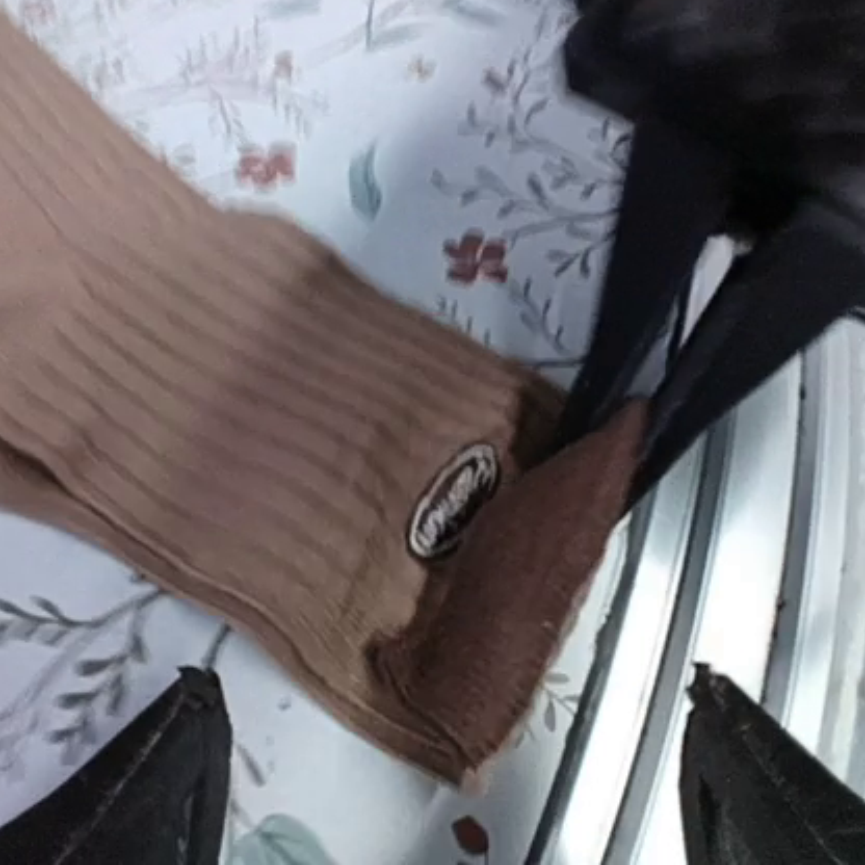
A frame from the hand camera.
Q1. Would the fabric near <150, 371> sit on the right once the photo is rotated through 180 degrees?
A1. Yes

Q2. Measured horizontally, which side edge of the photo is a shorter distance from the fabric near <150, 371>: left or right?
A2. Left

